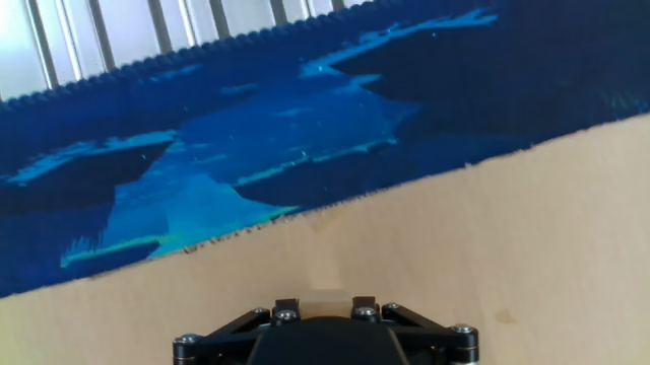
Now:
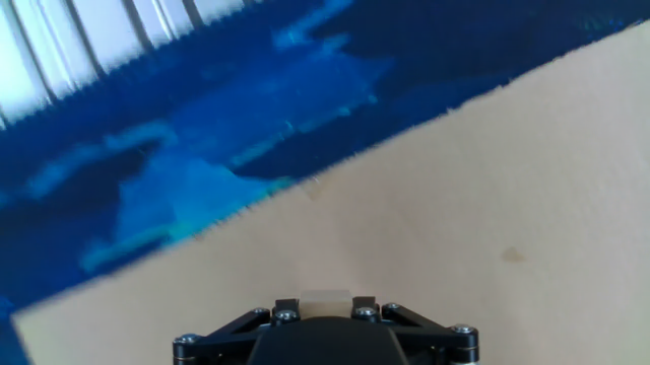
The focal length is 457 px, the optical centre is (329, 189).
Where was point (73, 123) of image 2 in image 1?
[75, 115]
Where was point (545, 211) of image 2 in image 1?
[546, 282]
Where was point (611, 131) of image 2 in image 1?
[622, 212]
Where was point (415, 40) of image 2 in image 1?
[444, 89]
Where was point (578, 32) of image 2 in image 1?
[604, 109]
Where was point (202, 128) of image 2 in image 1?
[212, 142]
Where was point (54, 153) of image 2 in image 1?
[49, 143]
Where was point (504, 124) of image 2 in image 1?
[518, 188]
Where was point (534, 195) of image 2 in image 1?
[537, 264]
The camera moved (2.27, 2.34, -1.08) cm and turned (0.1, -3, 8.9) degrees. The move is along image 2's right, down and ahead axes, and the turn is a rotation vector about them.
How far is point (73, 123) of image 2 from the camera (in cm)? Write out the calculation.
In image 1: (75, 115)
Lens distortion: small
Corrected for the turn = (75, 115) rotated by (-0.1, 3, -8.9) degrees = (97, 155)
Disparity in y = 155 − 123 = 32 px
Pixels from centre = 155 − 189 = -34 px
Depth = (focal length × move down − pixels from centre × move ahead) / disparity = (457 × 2.34 − (-34) × (-1.08)) / 32 = (1069.38 − 36.72) / 32 = 1032.66 / 32 = 32.3 cm
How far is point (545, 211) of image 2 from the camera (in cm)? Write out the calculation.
In image 1: (546, 282)
Lens distortion: small
Corrected for the turn = (546, 282) rotated by (-0.1, 3, -8.9) degrees = (588, 248)
Disparity in x = 588 − 545 = 43 px
Pixels from centre = 588 − 329 = 259 px
Depth = (focal length × move right − pixels from centre × move ahead) / disparity = (457 × 2.27 − 259 × (-1.08)) / 43 = (1037.39 − (-279.72)) / 43 = 1317.11 / 43 = 30.6 cm
